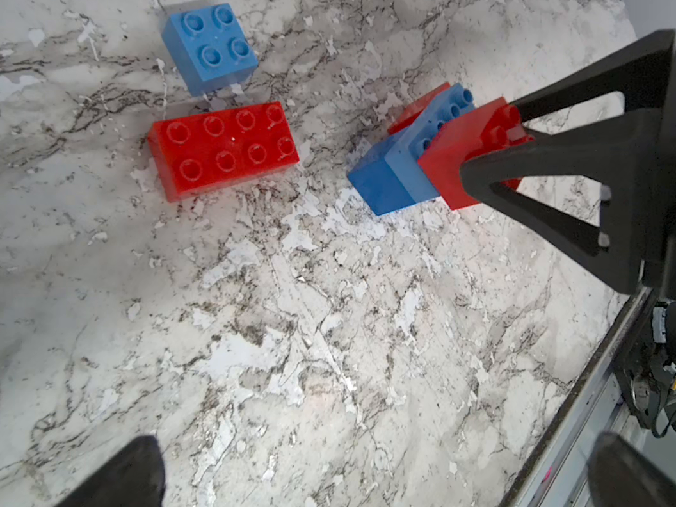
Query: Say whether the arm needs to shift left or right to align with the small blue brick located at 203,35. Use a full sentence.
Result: Relative to my fingers, the small blue brick located at 203,35 is on my left.
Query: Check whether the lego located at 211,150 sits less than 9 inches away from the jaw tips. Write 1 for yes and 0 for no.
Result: 1
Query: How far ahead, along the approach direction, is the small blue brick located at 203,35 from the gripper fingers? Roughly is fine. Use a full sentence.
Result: Projected onto the approach axis, the distance from the fingertips to the small blue brick located at 203,35 comes to 6 inches.
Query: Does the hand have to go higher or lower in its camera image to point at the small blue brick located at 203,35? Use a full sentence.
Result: From the wrist cam's viewpoint, getting the tool on the small blue brick located at 203,35 means going up.
